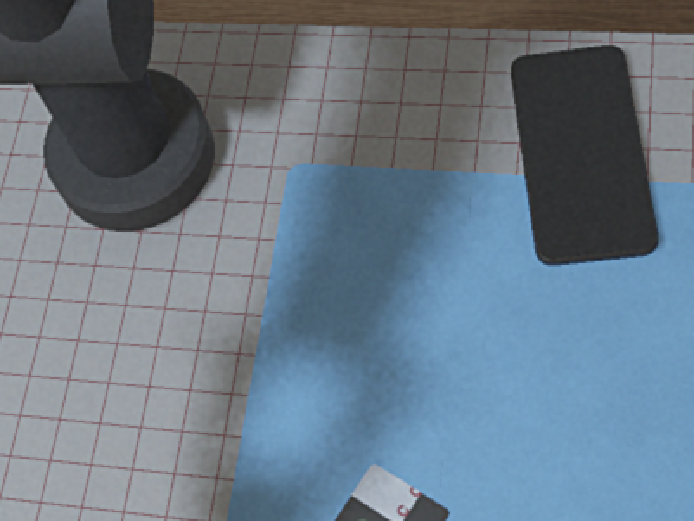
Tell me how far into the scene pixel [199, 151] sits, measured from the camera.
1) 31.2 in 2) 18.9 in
1
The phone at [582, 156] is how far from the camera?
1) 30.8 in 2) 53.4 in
1
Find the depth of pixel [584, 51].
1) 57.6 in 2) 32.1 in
2
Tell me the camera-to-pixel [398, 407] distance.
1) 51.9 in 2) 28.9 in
2
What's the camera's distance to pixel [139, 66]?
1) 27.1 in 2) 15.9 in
1
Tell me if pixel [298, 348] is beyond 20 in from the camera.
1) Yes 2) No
1
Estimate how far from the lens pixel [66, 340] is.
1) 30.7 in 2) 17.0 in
1
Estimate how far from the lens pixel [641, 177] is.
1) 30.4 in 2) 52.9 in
1
